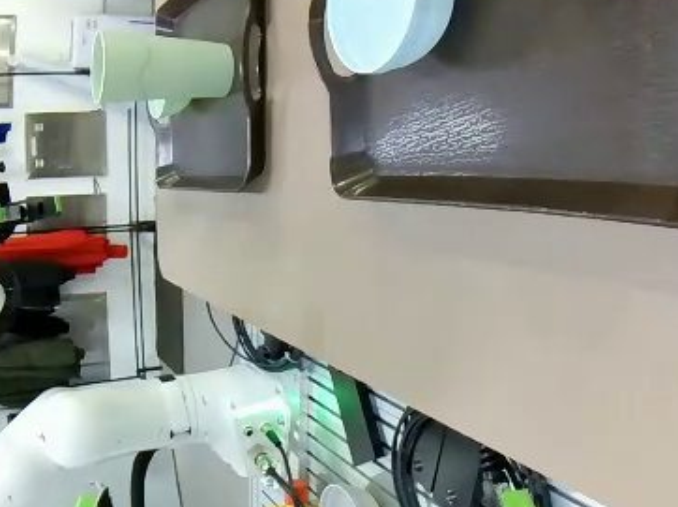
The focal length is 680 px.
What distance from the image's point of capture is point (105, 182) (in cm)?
423.8

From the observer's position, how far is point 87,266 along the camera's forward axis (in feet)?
13.179

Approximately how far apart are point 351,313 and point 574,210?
0.943 feet

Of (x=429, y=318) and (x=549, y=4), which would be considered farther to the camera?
(x=429, y=318)

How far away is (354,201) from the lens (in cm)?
57.3

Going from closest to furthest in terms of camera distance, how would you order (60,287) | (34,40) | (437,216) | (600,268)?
(600,268) → (437,216) → (34,40) → (60,287)

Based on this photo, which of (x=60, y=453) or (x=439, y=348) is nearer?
(x=439, y=348)

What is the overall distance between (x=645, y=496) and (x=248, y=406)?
2.450 feet

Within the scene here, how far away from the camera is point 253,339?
108.4cm

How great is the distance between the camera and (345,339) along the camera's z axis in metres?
0.599

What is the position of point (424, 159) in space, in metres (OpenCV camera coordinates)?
(0.060, -0.067, 0.477)

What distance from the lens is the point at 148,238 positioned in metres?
4.453

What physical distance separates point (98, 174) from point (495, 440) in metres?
4.180

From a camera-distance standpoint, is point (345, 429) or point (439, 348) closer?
point (439, 348)

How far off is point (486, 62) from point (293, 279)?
1.110 ft

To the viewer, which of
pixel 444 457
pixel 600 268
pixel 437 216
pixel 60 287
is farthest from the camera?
pixel 60 287

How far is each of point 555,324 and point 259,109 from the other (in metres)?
0.436

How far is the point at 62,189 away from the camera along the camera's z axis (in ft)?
13.491

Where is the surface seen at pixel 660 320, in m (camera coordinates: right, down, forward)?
(0.164, 0.031, 0.320)

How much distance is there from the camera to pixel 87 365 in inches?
171.83

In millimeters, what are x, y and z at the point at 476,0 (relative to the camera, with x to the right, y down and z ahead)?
(89, -163, 412)

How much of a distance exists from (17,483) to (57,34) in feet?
12.081

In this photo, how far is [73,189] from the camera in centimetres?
414.4
